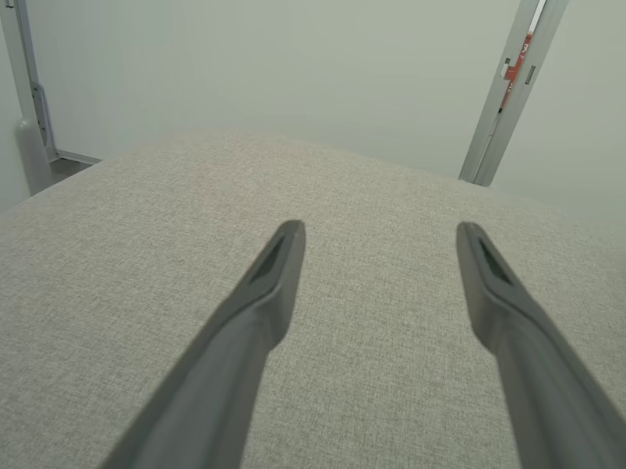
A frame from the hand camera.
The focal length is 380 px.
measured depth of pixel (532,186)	76 cm
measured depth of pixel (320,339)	24 cm
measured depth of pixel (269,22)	72 cm
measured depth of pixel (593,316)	27 cm
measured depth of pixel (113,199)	35 cm
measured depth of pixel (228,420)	7 cm
